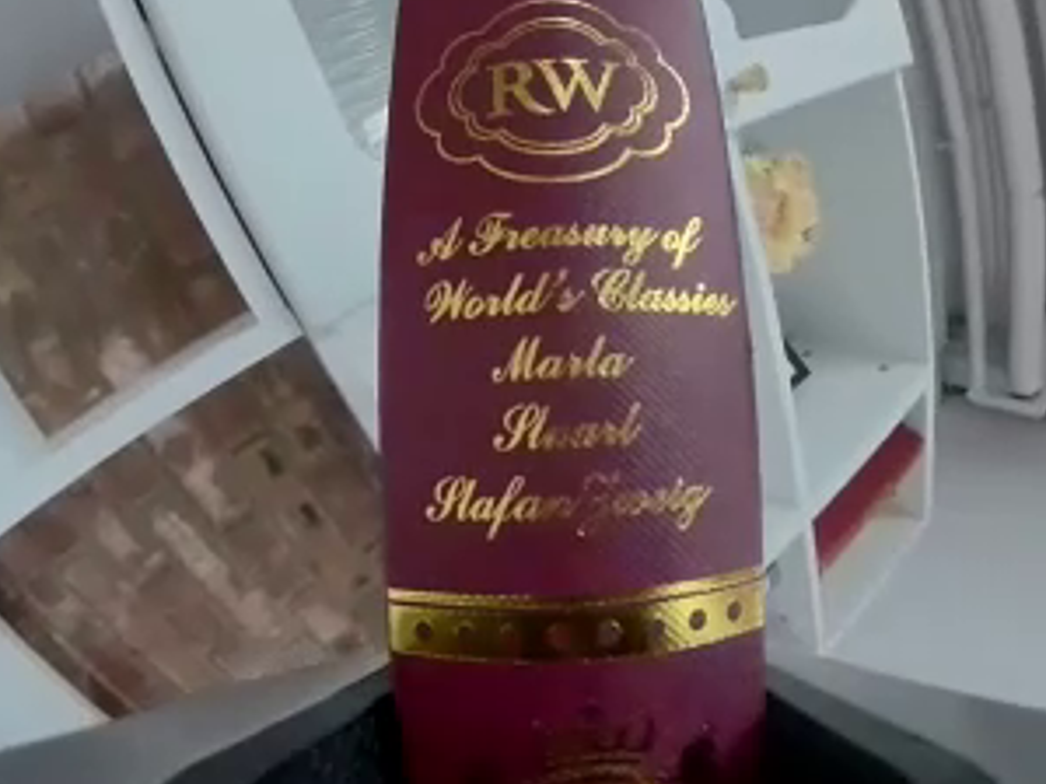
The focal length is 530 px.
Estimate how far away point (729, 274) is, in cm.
8.2
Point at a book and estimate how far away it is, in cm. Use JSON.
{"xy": [575, 544], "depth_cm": 7.0}
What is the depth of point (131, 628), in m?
0.46
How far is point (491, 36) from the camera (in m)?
0.07
